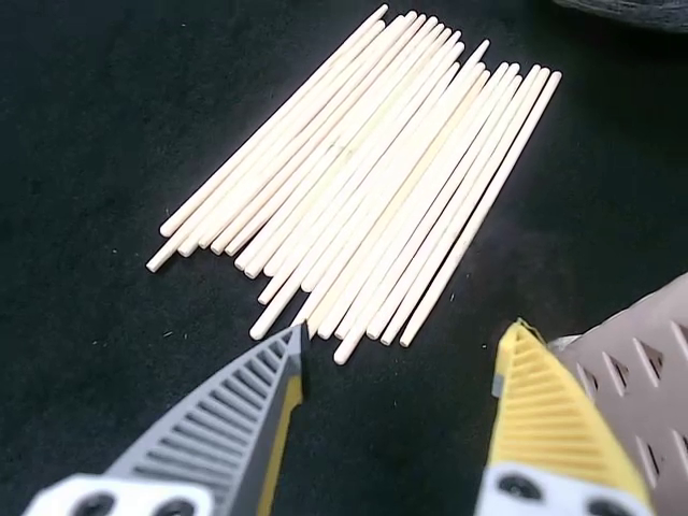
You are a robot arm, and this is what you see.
[request] Could you estimate how far the spot at (163,382) is from the camera in meters?
[reply] Roughly 0.184 m.
[request] farther from camera: the spot at (640,160) than the spot at (26,288)? Write 1 for yes and 0 for no.
[reply] 1
[request] If I drew a straight line from the spot at (331,315) to the spot at (26,288), how long would it be in meters?
[reply] About 0.121 m apart.
